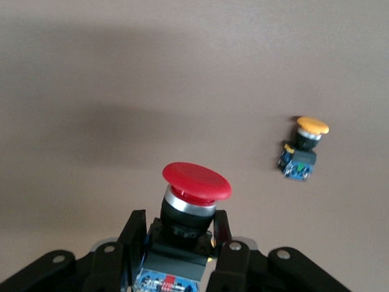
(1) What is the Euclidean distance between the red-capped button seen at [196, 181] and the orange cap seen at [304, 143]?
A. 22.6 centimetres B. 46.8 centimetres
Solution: A.
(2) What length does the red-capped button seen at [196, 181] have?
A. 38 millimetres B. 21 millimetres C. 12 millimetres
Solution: A.
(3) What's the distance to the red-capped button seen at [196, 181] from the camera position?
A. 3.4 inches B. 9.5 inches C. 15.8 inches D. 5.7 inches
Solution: D.
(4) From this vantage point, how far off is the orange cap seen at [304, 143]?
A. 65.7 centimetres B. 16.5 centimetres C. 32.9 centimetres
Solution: C.
